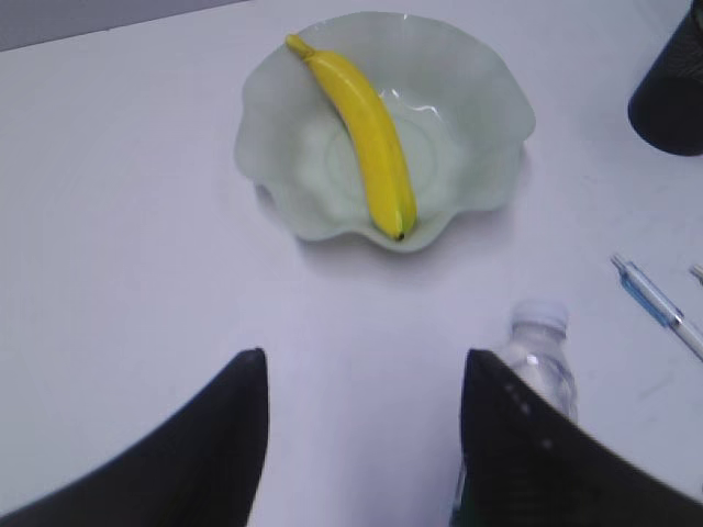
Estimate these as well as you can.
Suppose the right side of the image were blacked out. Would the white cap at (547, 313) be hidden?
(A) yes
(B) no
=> (A) yes
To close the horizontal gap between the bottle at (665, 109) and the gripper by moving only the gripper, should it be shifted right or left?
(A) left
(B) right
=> (B) right
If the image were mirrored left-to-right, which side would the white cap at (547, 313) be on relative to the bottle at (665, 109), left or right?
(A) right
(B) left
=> (A) right
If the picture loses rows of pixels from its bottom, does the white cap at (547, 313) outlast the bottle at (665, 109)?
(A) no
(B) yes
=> (A) no
